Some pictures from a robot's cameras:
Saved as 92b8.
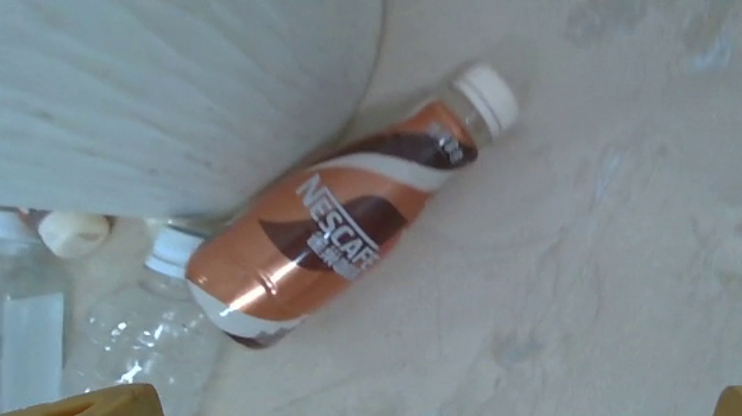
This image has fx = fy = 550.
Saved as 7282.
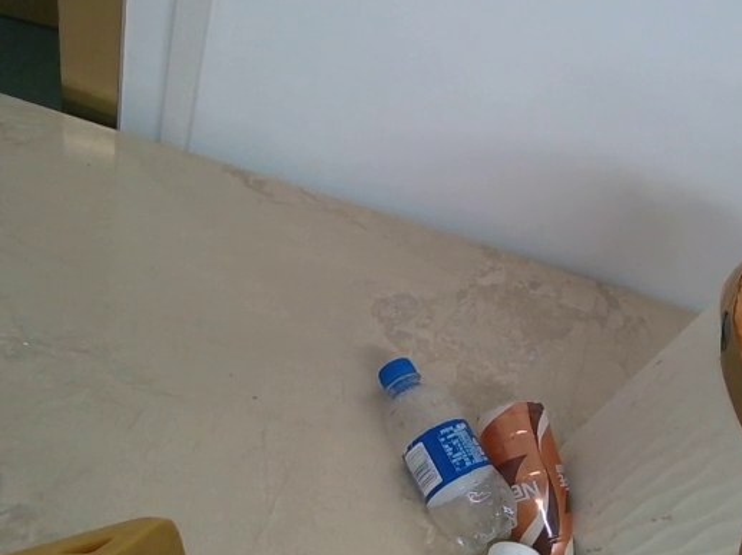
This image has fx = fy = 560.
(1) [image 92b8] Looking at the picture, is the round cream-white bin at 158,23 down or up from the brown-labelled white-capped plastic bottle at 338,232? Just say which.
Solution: up
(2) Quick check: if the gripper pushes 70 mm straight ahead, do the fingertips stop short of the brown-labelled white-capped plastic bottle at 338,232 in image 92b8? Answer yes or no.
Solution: yes
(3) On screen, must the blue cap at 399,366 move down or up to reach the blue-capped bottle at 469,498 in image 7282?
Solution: down
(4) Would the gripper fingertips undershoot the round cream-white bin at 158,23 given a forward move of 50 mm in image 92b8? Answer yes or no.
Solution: yes
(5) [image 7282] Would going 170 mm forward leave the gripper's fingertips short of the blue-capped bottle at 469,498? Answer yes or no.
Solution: yes
